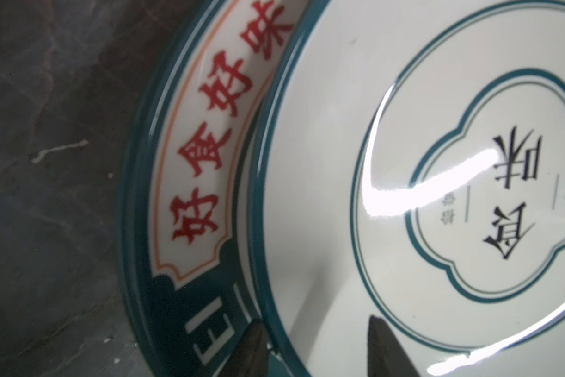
I need to line up with the top plate @ (494, 215). How far sideways? Use cm. Digits only. Count left as positive. -6.9
Approach-axis distance from fingertips to the top plate @ (494, 215), please. Use cm. Digits only. 3.5
vertical distance from gripper axis to the top plate @ (494, 215) (end-effector frame)? Use cm. Digits only. Count down as positive. -1.4
